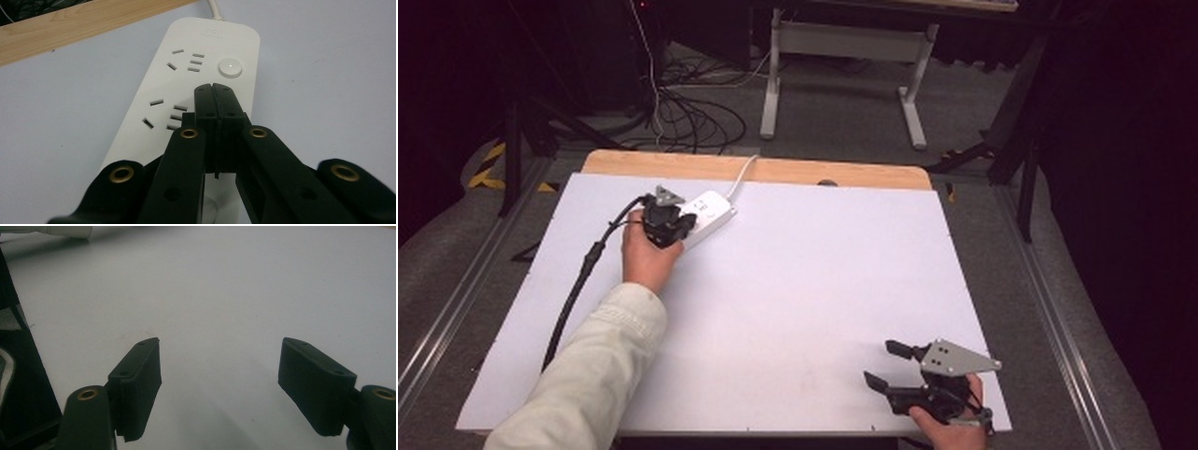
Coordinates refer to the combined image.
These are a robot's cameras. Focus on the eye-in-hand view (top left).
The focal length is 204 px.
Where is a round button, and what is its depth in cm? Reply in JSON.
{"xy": [229, 68], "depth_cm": 12.5}
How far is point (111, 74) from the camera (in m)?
0.168
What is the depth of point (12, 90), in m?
0.161
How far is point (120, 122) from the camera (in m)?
0.145
